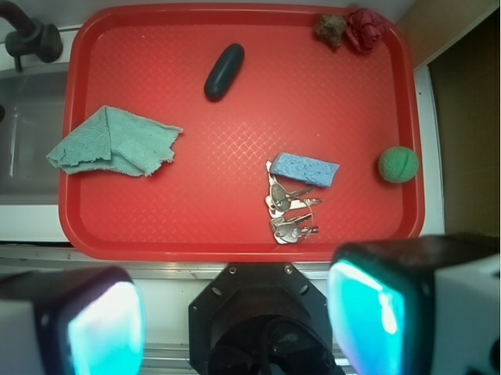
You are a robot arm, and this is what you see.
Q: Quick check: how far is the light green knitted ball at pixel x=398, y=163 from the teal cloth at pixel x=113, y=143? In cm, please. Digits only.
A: 30.1
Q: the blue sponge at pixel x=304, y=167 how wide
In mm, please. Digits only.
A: 27
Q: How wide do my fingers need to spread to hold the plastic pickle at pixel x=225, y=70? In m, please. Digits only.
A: 0.026
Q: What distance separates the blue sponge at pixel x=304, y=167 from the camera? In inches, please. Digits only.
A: 10.6
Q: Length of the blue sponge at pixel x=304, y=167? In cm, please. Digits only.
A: 6.5
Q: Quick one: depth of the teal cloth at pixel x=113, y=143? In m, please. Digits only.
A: 0.275
